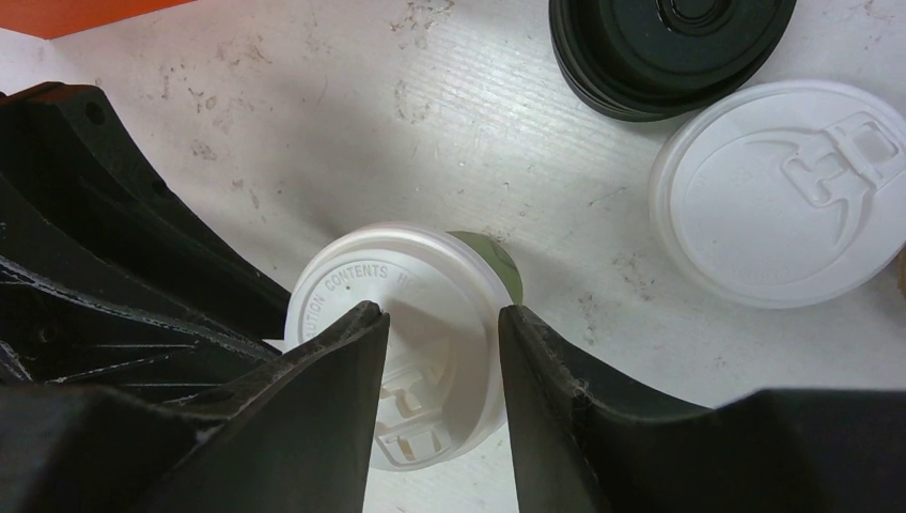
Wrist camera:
Taking x to grow rightward, would the offset dx = x_centre - x_object for the black lid located at column 655, row 56 be negative or positive?
Negative
If the white lid located at column 778, row 184 were pushed to the right in the image, would it end up nearer the photo's centre?
No
Viewed upside down, would the white lid located at column 778, row 184 look lower in the photo than the black lid located at column 655, row 56?
No
